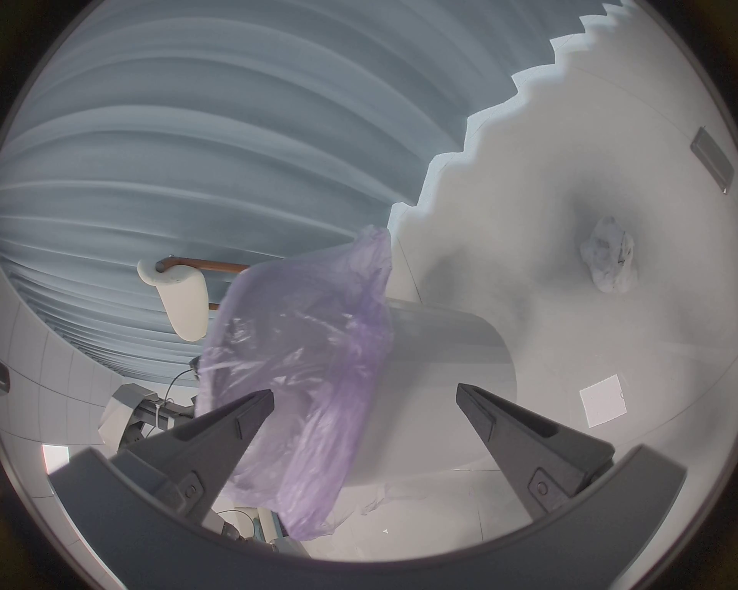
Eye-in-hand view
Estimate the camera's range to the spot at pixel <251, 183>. The distance between the camera and the spot at pixel <251, 183> comes out to 43.7 centimeters.
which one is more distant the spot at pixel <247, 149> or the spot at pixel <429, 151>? In terms of distance to the camera, between the spot at pixel <247, 149> and the spot at pixel <429, 151> the larger belongs to the spot at pixel <429, 151>.
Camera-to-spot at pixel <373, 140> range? The range from the camera to the spot at pixel <373, 140> is 44.7 centimeters.
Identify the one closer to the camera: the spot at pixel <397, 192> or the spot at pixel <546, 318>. Comparing how far the spot at pixel <397, 192> and the spot at pixel <546, 318> are from the camera, the nearer is the spot at pixel <546, 318>.
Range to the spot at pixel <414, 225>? The depth of the spot at pixel <414, 225> is 61.3 centimeters.
